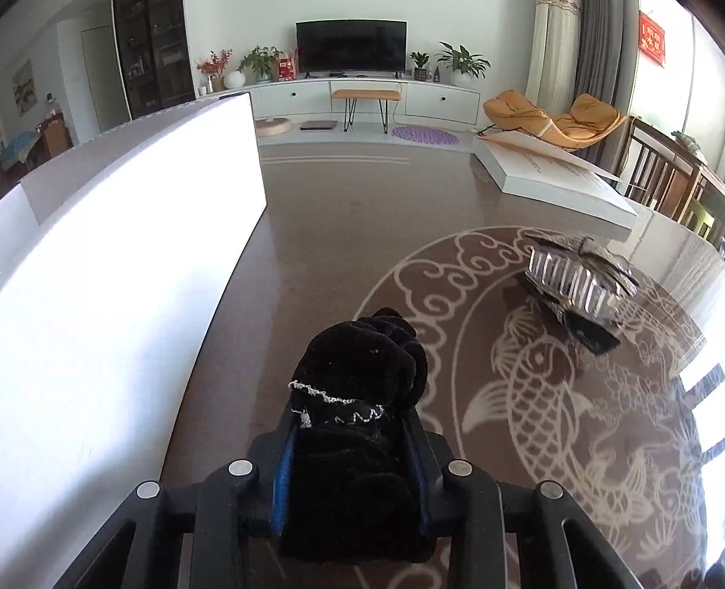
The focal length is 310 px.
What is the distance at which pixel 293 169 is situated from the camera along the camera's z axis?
304 mm

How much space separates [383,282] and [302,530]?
0.138 m

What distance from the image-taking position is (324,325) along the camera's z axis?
0.157m

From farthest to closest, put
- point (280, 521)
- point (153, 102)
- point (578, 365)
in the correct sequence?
point (153, 102)
point (578, 365)
point (280, 521)

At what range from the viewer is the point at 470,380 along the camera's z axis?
0.136 m

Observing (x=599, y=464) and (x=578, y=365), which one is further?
(x=578, y=365)

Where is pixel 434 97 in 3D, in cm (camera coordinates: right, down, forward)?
(59.4, -161.1, 213.9)

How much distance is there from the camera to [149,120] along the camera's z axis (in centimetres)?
15.9

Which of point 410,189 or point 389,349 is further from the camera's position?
point 410,189

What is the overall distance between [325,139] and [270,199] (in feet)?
6.557

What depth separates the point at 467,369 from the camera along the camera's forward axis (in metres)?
0.140

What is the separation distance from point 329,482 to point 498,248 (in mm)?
196

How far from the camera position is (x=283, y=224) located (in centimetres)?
22.6

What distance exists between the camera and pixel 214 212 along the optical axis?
0.164m

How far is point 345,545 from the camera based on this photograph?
65 millimetres

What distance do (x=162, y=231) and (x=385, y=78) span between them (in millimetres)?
2643

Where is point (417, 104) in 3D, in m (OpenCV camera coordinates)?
(0.463, -1.559, 2.189)

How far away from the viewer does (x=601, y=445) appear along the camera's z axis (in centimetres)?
10.8

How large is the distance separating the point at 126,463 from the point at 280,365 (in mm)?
83

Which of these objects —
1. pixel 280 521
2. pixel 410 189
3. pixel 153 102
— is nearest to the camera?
pixel 280 521

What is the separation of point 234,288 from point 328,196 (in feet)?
0.404

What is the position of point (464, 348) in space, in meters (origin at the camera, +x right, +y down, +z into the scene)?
(0.051, 0.026, 0.149)

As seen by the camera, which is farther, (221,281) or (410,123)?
(410,123)
